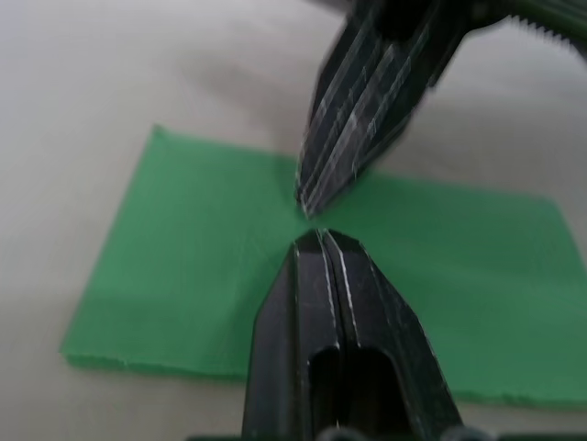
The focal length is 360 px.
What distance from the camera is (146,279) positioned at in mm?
89

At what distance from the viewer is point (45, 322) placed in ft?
0.270

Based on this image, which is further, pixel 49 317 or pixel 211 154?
pixel 211 154

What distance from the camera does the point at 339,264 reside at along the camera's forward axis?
71 millimetres

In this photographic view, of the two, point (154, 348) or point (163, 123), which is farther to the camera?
point (163, 123)

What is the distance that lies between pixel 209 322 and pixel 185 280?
1.3 centimetres

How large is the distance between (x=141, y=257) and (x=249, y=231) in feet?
0.095

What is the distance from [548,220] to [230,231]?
11.0 cm

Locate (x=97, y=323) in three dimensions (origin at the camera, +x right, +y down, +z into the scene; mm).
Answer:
(-45, 24, 82)

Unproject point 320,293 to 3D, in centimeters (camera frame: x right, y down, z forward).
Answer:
(0.5, 1.3, 6.3)

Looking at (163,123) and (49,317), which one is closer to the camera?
(49,317)

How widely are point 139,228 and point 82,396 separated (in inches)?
1.65

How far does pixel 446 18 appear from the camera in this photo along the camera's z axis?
0.297 feet

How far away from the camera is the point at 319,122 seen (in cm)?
10.3

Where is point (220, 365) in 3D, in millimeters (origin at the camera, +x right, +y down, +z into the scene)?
(-16, 32, 80)

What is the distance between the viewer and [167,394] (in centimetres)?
7.7

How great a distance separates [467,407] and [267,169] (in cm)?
8.6

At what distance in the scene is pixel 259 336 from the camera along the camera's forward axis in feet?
0.204

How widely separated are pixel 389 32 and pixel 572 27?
0.042 metres

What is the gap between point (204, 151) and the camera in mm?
119

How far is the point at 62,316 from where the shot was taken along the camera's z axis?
0.083 m
